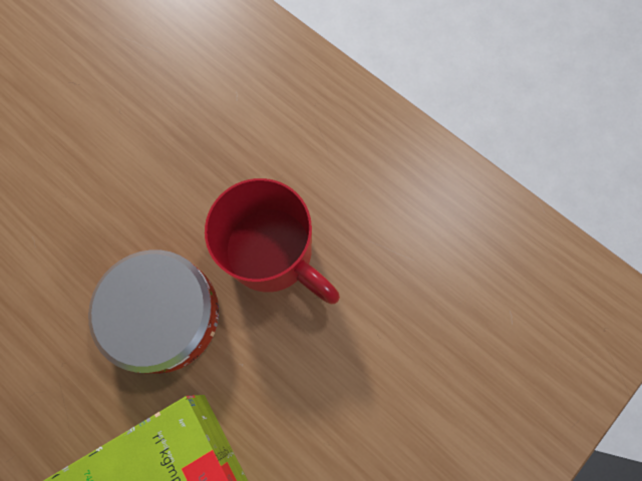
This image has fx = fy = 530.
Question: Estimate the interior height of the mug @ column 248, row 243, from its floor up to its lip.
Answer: 5.5cm.

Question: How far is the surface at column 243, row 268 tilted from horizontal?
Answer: 0°.

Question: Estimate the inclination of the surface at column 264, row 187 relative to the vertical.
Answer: 3°.

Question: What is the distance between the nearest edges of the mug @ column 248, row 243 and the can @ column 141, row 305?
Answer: 1.5cm.

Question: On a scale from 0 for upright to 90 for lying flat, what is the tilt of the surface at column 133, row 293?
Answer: 90°.

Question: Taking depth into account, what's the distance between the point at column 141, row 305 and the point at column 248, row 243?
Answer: 8.9cm.

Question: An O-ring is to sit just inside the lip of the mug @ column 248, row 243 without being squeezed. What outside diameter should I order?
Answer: 6.8cm.

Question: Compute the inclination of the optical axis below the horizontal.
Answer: 75°.

